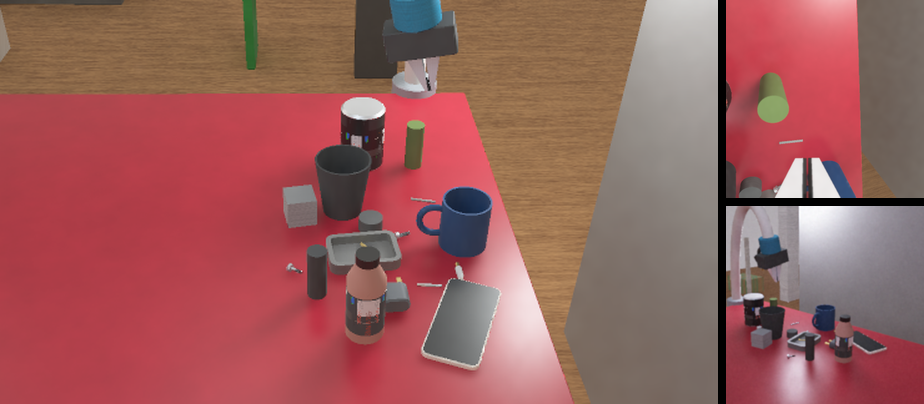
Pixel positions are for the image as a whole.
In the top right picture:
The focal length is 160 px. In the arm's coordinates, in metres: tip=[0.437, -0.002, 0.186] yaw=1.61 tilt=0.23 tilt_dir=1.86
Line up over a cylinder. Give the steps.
Cylinder: pixel (772, 99)
Where the gripper would land: (783, 84)
Offset right in the image ≈ -0.017 m
Offset up in the image ≈ 0.015 m (measured parallel to the ground, though from here the point appears below the landing spot)
Image right, in the arm's axes = (cos(yaw), sin(yaw)) = (cos(1.61), sin(1.61)) = (-0.039, 0.999)
Image up, in the arm's axes = (-sin(yaw), cos(yaw)) = (-0.999, -0.039)
Move = offset right · image right + offset up · image up = -0.017 · (-0.039, 0.999) + 0.015 · (-0.999, -0.039) = (-0.014, -0.018) m
Target = tip + move = (0.437, -0.002) + (-0.014, -0.018) = (0.423, -0.020) m
Length of the move = √((-0.014)² + (-0.018)²) = 0.023 m
Lined up before the move (within 0.02 m)? 0.023 ≥ 0.02, so no
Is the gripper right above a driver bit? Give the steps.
Driver bit: pixel (791, 141)
Where the gripper would land: (783, 84)
Offset right in the image ≈ 0.006 m
Offset up in the image ≈ -0.103 m
Image right, in the arm's axes = (cos(yaw), sin(yaw)) = (cos(1.61), sin(1.61)) = (-0.039, 0.999)
Image up, in the arm's axes = (-sin(yaw), cos(yaw)) = (-0.999, -0.039)
Move = offset right · image right + offset up · image up = 0.006 · (-0.039, 0.999) + (-0.103) · (-0.999, -0.039) = (0.103, 0.010) m
Target = tip + move = (0.437, -0.002) + (0.103, 0.010) = (0.540, 0.008) m
Length of the move = √(0.103² + 0.010²) = 0.103 m
Lined up (within 0.02 m)? 0.103 ≥ 0.02, so no
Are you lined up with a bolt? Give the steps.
Bolt: pixel (776, 188)
Where the gripper would land: (783, 84)
Offset right in the image ≈ -0.026 m
Offset up in the image ≈ -0.206 m
Image right, in the arm's axes = (cos(yaw), sin(yaw)) = (cos(1.61), sin(1.61)) = (-0.039, 0.999)
Image up, in the arm's axes = (-sin(yaw), cos(yaw)) = (-0.999, -0.039)
Move = offset right · image right + offset up · image up = -0.026 · (-0.039, 0.999) + (-0.206) · (-0.999, -0.039) = (0.207, -0.018) m
Target = tip + move = (0.437, -0.002) + (0.207, -0.018) = (0.644, -0.020) m
Length of the move = √(0.207² + (-0.018)²) = 0.208 m
Lined up (within 0.02 m)? 0.208 ≥ 0.02, so no
